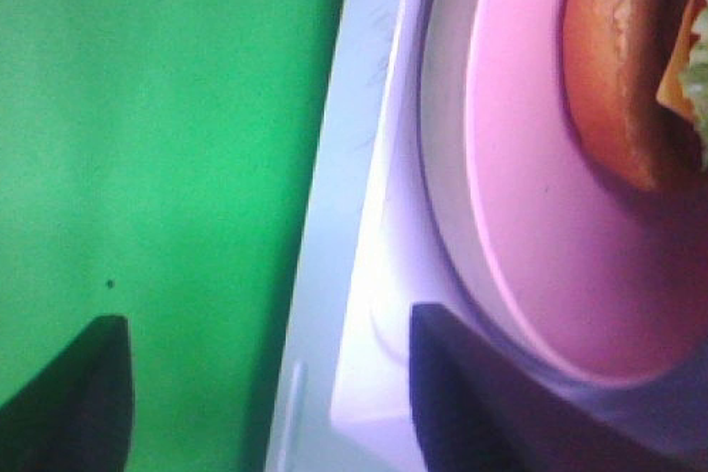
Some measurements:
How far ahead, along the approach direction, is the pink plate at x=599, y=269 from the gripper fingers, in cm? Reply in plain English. Moving straight along its axis, the tool tip reaches the level of the pink plate after 13.7 centimeters.
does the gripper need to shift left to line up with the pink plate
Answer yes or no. No.
